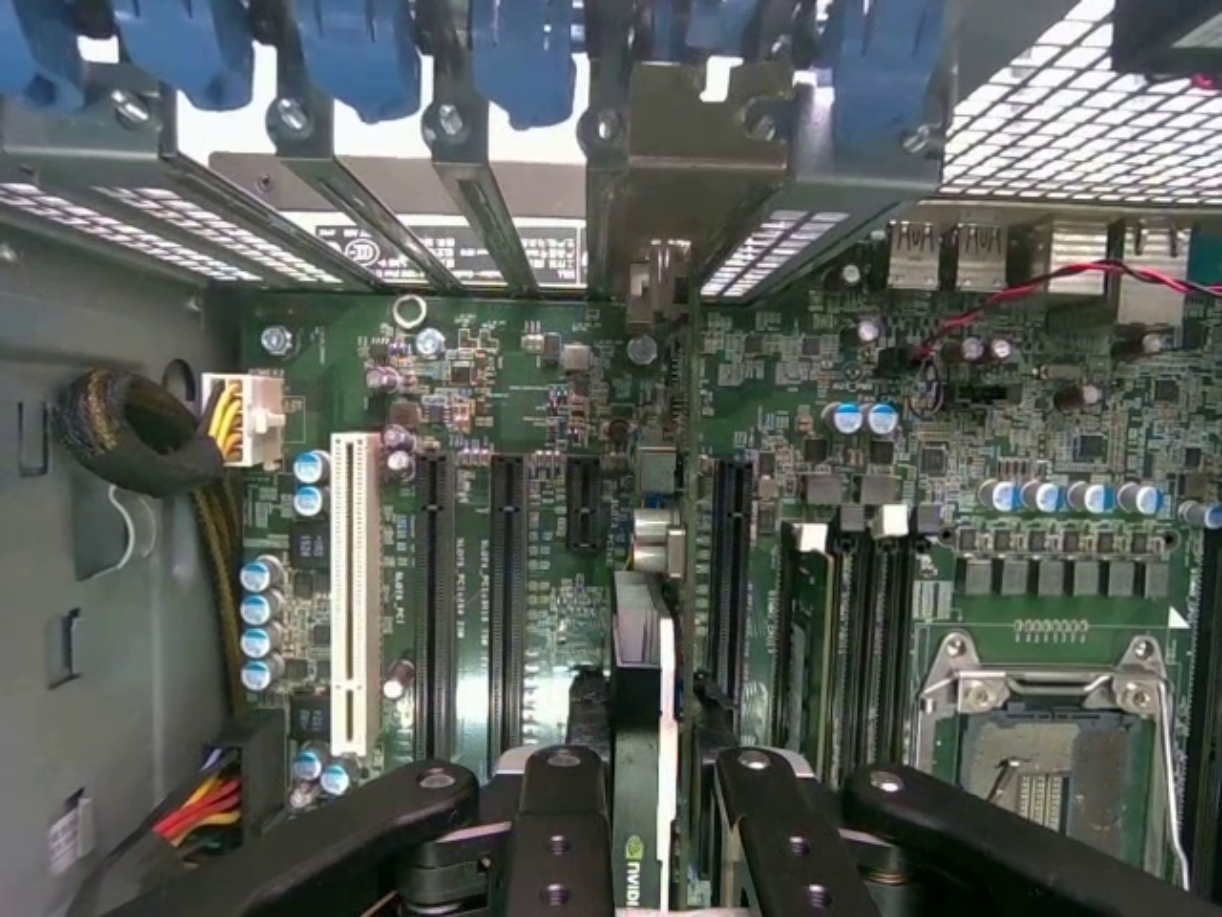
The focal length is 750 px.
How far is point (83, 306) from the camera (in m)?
0.15
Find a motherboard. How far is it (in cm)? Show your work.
Position in the image: (923, 539)
Endpoints: (246, 505), (1201, 580)
Size in pixels = sqrt((1201 - 246)^2 + (580 - 505)^2) = 958 px
Actual size ≈ 27.3 cm
Depth = focal length * actual size / size in pixels = 750 * 27.3 / 958 = 21.4 cm
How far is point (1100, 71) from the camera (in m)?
0.10
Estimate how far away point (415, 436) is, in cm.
20.7
